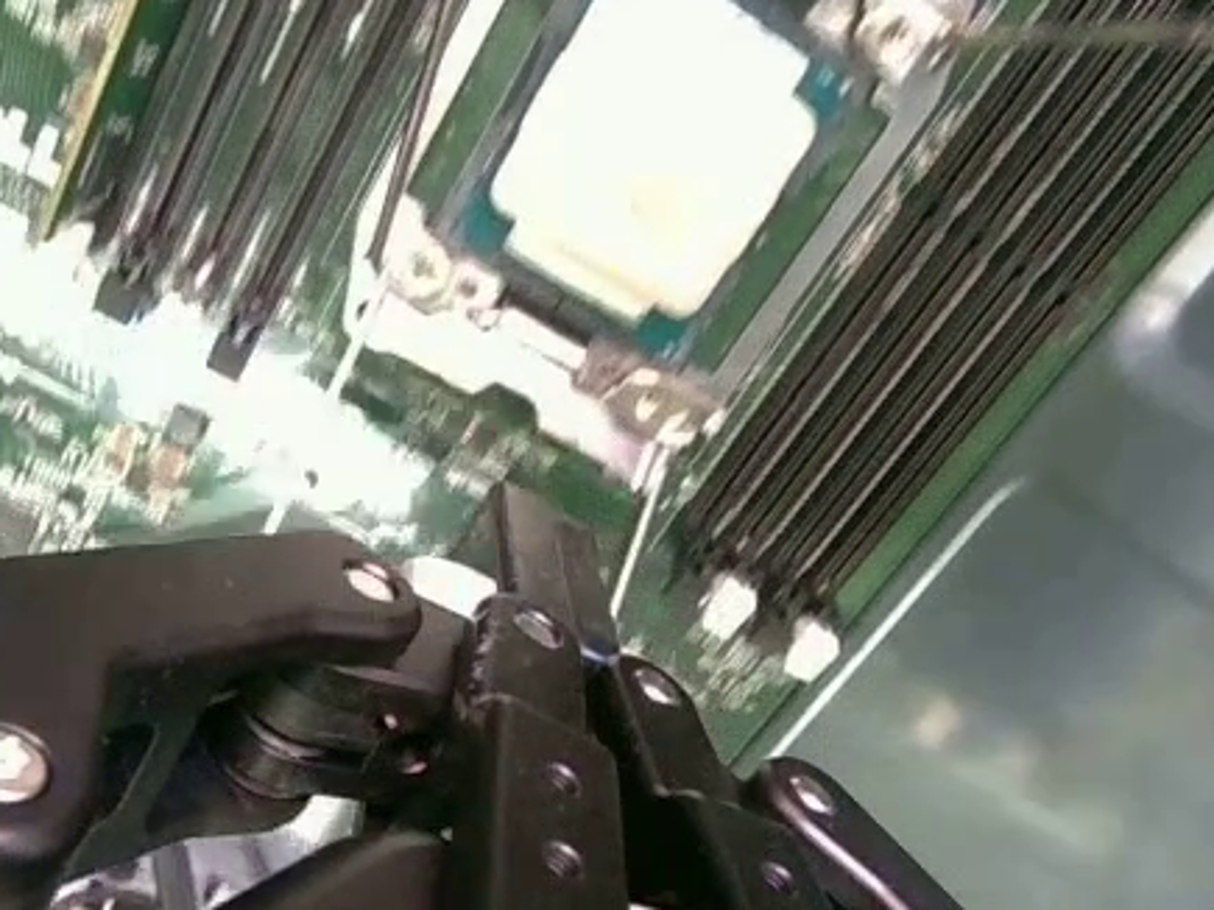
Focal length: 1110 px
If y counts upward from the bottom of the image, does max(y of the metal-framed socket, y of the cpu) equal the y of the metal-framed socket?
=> no
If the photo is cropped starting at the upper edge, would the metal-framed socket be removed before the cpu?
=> no
